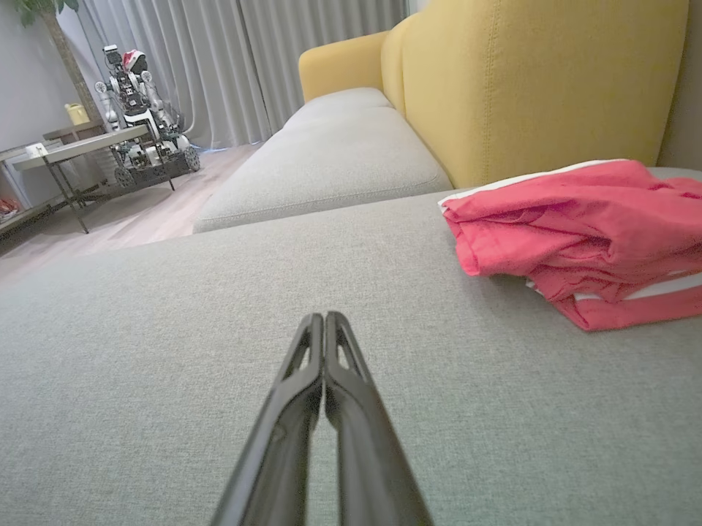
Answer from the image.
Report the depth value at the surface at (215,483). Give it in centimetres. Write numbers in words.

Twenty centimetres.

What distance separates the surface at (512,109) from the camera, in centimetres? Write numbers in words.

Sixty-one centimetres.

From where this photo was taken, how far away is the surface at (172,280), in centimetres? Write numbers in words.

Forty centimetres.

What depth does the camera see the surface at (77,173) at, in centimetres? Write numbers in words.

Two hundred ninety-eight centimetres.

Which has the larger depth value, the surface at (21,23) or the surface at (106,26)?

The surface at (106,26).

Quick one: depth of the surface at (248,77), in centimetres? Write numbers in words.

Three hundred sixty-six centimetres.

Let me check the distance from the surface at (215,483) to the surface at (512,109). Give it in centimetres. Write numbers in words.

Sixty-five centimetres.

